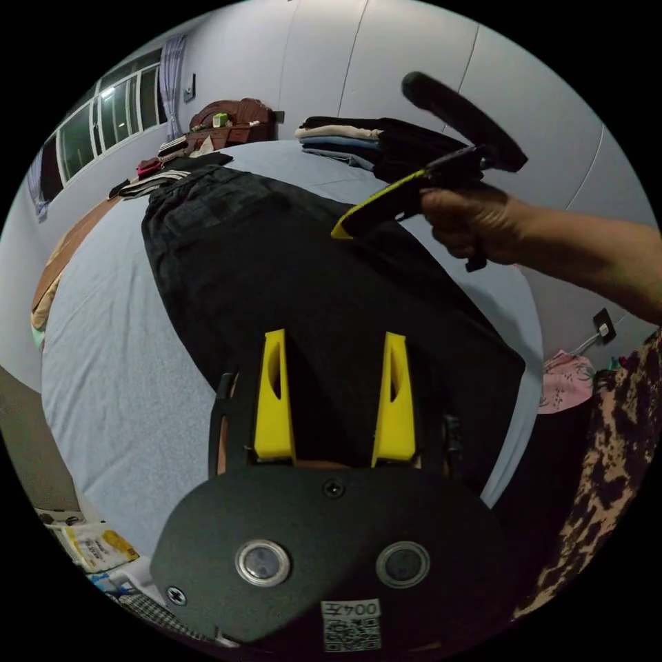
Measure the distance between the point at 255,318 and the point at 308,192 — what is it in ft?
0.862

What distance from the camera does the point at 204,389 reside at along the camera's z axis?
0.476 feet

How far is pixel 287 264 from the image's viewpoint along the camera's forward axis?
0.674 ft

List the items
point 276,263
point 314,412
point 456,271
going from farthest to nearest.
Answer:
point 456,271, point 276,263, point 314,412

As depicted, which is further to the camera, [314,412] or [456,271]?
[456,271]

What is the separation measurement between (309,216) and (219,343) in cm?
21.6

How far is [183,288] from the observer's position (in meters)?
0.170

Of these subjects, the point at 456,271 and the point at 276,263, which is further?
the point at 456,271

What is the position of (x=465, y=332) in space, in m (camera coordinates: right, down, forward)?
(0.160, -0.008, 0.206)

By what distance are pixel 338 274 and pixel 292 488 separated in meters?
0.202

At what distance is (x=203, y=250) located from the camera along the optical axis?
19.4cm

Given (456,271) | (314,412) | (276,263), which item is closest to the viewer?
(314,412)

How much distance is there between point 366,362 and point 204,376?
0.145m

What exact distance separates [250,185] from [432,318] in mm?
382

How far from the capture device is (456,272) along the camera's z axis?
283mm

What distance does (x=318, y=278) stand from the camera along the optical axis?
0.667ft

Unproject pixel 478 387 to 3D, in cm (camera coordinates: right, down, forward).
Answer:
(16.1, 5.5, 17.8)

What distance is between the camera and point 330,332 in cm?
17.9

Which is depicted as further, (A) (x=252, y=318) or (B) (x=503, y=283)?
(B) (x=503, y=283)

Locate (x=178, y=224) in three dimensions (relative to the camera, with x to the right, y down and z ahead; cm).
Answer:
(-23.8, -17.4, 20.8)

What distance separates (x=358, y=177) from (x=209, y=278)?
1.564 ft

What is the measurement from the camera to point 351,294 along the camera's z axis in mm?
201

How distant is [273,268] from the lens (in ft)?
0.657
